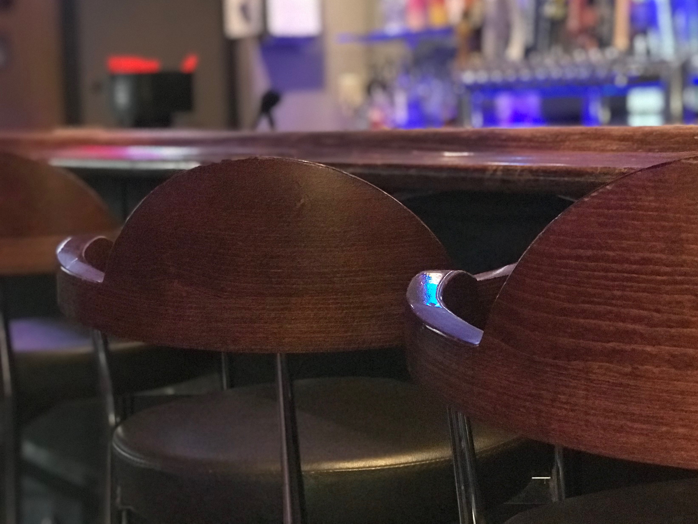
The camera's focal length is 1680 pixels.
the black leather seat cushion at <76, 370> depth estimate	296 cm.
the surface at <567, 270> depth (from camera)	218 cm.
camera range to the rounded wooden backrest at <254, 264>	238 cm.
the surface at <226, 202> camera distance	239 cm.
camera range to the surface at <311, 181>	237 cm.
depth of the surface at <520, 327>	221 cm.
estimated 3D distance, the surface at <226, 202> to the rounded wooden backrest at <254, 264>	10 cm.
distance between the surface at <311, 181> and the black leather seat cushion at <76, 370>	81 cm.
